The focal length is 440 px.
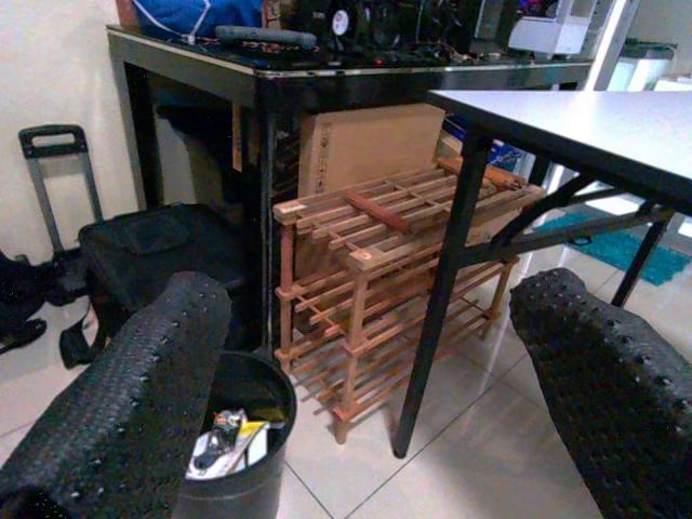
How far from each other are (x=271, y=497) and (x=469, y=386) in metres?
0.56

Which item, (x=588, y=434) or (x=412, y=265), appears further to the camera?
(x=412, y=265)

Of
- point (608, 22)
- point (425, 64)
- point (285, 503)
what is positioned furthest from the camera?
point (608, 22)

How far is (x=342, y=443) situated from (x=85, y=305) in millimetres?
813

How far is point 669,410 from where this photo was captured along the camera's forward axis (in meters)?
0.06

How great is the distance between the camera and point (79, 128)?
3.901 ft

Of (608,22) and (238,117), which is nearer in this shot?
(238,117)

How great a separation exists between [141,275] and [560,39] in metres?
1.38

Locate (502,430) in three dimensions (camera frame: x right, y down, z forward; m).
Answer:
(0.344, 0.401, 0.982)

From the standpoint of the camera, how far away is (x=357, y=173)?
3.300 feet

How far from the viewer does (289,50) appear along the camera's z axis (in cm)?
92.5

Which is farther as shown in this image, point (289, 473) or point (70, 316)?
point (70, 316)

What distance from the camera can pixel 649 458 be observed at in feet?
0.21

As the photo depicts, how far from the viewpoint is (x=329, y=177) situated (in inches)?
37.18

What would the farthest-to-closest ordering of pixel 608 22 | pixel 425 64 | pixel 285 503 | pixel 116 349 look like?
pixel 608 22 → pixel 425 64 → pixel 285 503 → pixel 116 349

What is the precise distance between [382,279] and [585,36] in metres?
1.24

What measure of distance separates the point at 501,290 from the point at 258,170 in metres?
0.70

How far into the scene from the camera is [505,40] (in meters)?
1.18

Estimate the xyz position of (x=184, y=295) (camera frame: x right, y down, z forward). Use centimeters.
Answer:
(-3.0, 0.8, 8.1)

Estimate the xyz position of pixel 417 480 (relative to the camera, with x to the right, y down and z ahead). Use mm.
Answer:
(138, 456, 873)

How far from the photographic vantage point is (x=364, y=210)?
819mm

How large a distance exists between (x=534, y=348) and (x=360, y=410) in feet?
2.79

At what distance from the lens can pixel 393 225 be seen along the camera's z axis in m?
0.78
